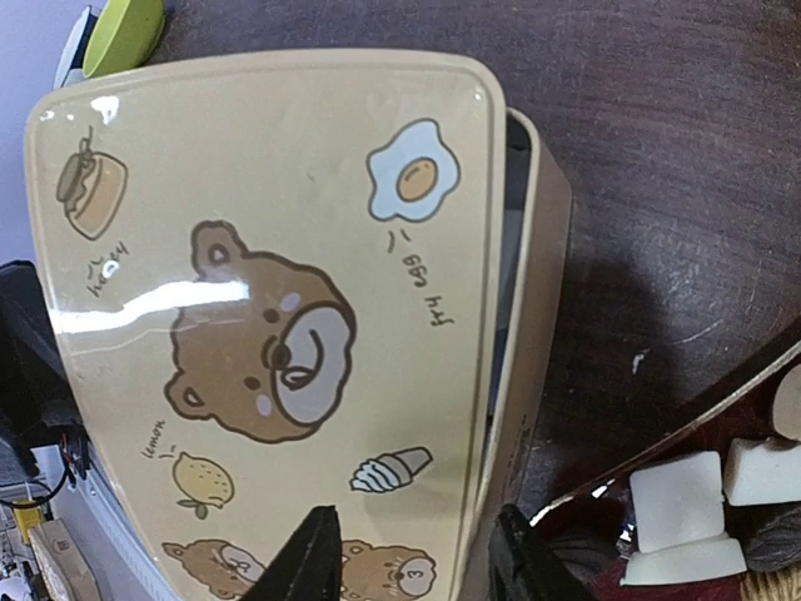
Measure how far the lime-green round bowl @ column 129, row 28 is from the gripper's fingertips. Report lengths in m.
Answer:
0.410m
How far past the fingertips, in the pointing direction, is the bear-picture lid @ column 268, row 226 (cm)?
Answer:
1.9cm
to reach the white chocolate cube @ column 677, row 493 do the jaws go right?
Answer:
yes
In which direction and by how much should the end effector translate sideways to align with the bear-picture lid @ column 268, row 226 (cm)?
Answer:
left: 3.0cm
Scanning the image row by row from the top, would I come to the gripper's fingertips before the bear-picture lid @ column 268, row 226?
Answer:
no
